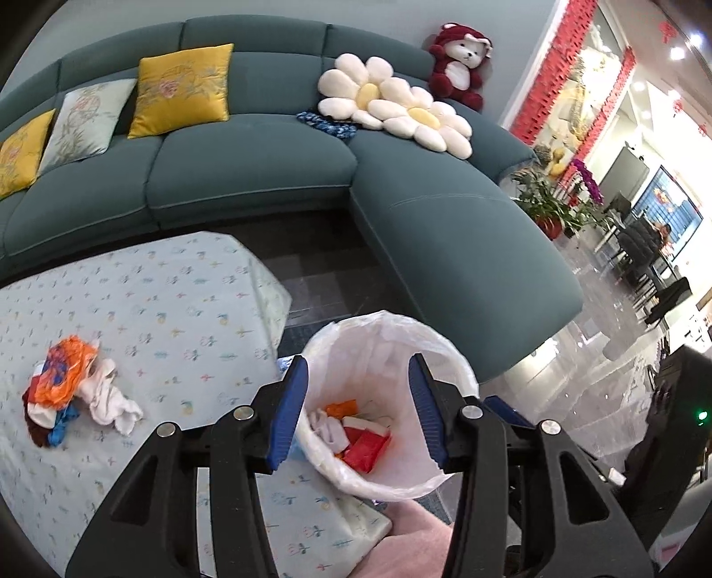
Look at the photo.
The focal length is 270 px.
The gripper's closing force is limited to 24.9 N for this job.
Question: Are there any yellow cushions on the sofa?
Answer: Yes, there are.

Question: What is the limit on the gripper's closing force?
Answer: The closing force is limited to 24.9 N.

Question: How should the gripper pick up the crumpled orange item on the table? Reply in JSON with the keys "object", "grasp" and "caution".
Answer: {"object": "crumpled orange item", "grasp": "pinch a raised fold from above and lift slowly", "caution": "avoid catching the tablecloth or the other crumpled pieces beside it"}

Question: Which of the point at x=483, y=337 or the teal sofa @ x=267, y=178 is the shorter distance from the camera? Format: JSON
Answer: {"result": "point at x=483, y=337"}

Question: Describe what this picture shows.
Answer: Two dark gripper jaws with blue inner pads reach over a lined bin with some trash in it, next to a cloth-covered table with crumpled items, with a teal sofa holding cushions and a plush toy behind.

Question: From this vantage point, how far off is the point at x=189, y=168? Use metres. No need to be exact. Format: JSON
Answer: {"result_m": 0.64}

